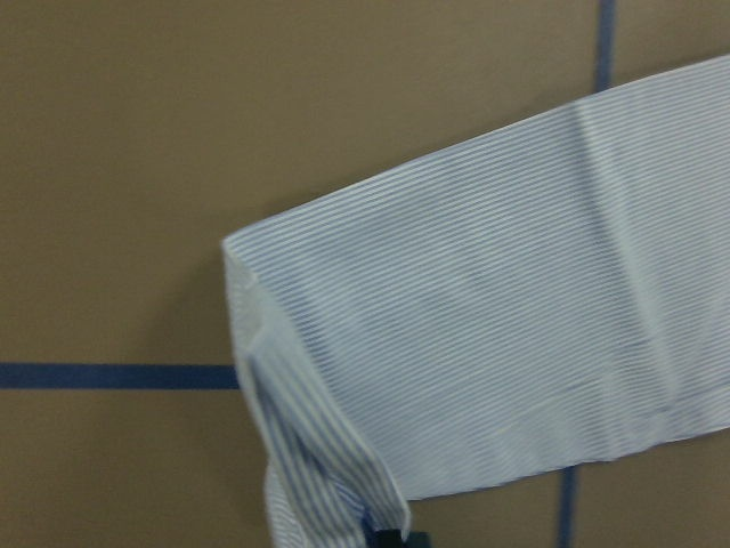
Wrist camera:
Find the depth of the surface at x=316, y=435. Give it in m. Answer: around 0.205 metres
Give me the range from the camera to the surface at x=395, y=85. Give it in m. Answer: around 0.241 metres
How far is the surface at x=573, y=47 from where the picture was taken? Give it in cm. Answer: around 26.6 centimetres
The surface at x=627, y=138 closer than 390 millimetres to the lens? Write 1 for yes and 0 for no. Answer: 1
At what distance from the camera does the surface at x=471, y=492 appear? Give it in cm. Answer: around 25.6 centimetres
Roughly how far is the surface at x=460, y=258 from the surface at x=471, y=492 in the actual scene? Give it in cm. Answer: around 11.4 centimetres
